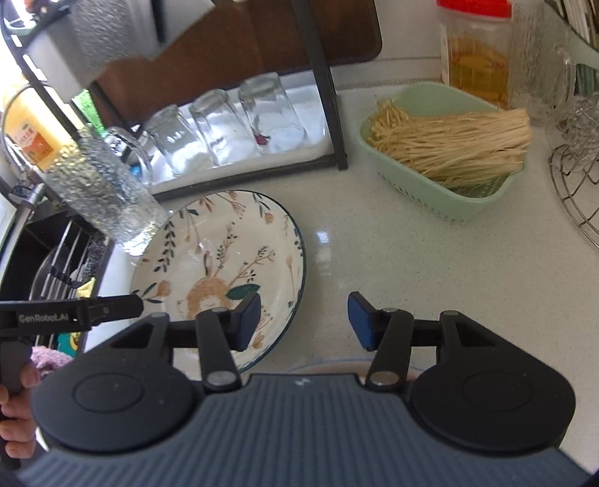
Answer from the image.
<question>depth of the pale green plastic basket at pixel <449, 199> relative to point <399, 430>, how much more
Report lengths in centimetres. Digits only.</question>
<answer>13.4</answer>
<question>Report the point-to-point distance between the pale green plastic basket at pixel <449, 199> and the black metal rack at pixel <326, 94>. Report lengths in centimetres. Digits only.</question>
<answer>13.0</answer>
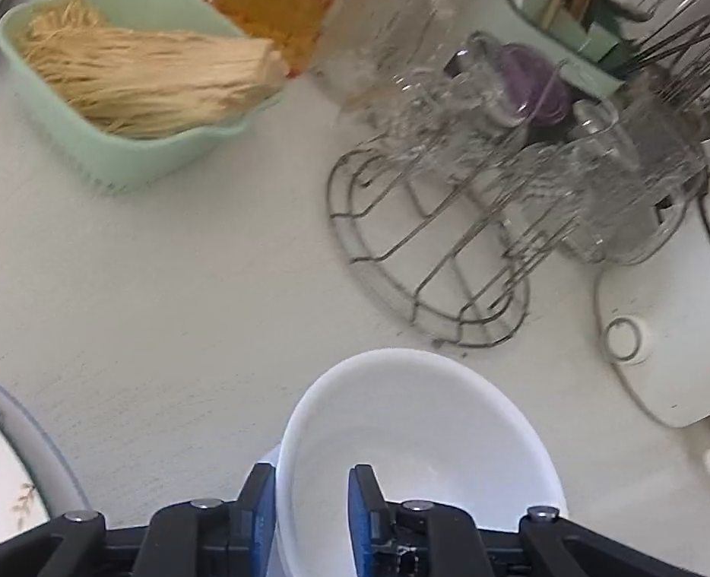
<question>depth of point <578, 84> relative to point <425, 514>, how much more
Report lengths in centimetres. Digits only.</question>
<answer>31.9</answer>
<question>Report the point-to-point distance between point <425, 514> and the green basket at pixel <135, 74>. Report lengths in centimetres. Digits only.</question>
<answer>24.4</answer>
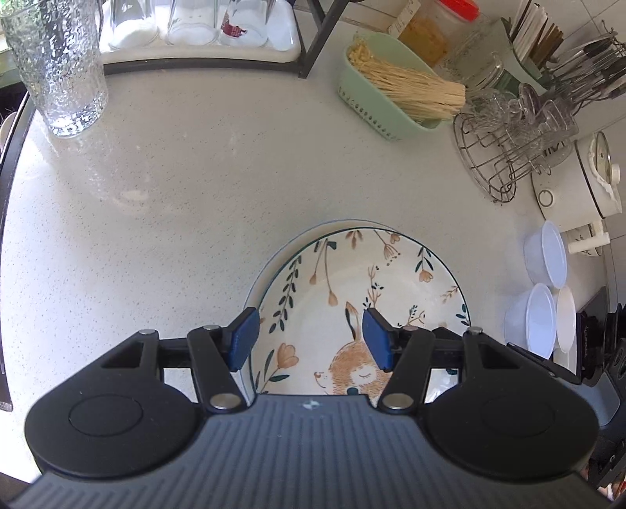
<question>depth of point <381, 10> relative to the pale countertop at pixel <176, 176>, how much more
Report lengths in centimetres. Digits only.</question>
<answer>12.6</answer>
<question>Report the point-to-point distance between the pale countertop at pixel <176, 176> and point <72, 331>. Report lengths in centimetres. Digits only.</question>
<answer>15.7</answer>
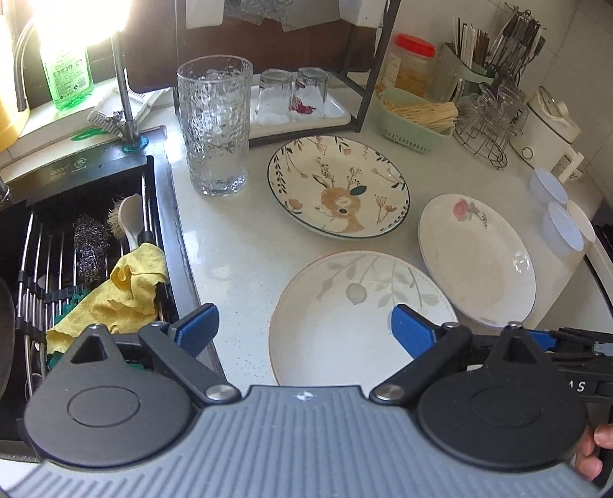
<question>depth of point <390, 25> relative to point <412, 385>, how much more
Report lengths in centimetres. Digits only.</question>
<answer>25.1</answer>
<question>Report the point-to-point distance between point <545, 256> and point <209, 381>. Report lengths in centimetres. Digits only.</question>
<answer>56.1</answer>
